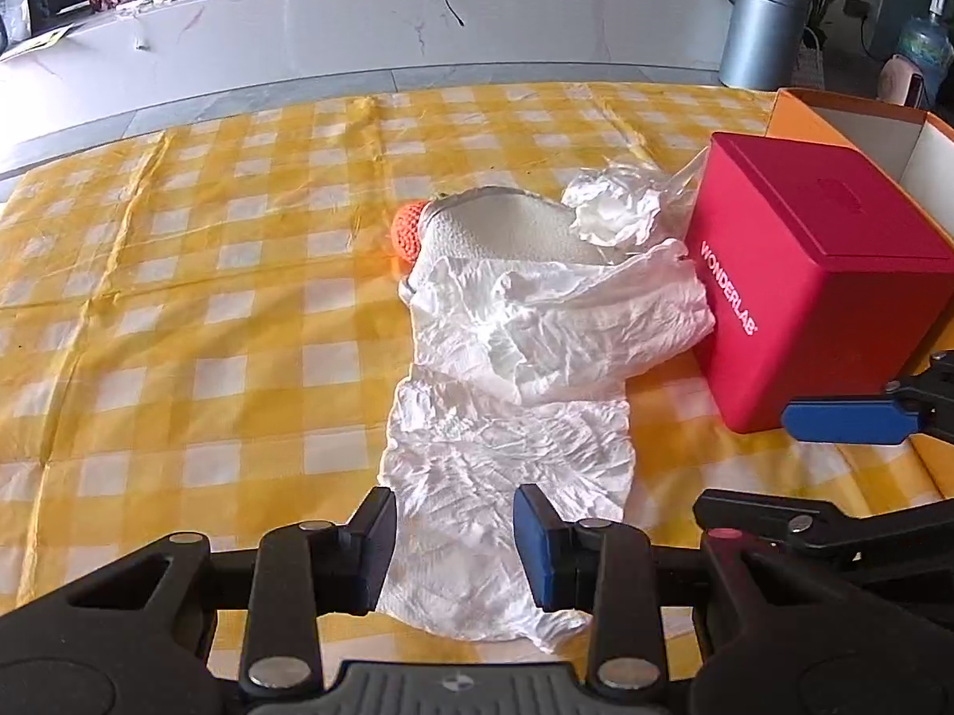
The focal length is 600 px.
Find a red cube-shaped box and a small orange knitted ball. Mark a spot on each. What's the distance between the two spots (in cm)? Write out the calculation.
Red cube-shaped box: at (827, 277), depth ~ 21.0 cm
Small orange knitted ball: at (406, 216), depth ~ 35.1 cm
Offset across the image ~ 19.1 cm
Depth offset = 35.1 - 21.0 = 14.1 cm
Distance = sqrt(offset across the image**2 + depth offset**2) = sqrt(19.1**2 + 14.1**2) = 23.7 cm
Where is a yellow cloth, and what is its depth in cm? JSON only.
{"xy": [173, 339], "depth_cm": 32.7}
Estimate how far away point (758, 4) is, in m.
1.405
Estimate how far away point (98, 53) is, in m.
1.301
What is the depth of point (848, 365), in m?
0.258
